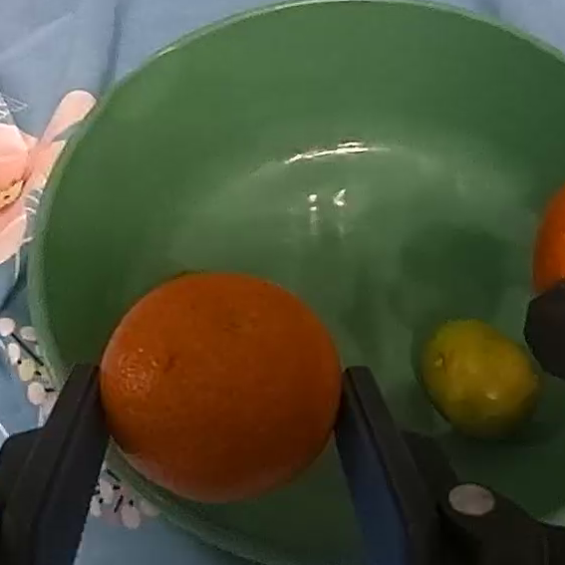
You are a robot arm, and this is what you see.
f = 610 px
Q: In terms of distance to the camera, which is greater: the green bowl or the orange @ [218, 375]?
A: I think the green bowl.
Q: Could a parallel gripper set to 3 inches close around the orange @ [218, 375]?
A: yes
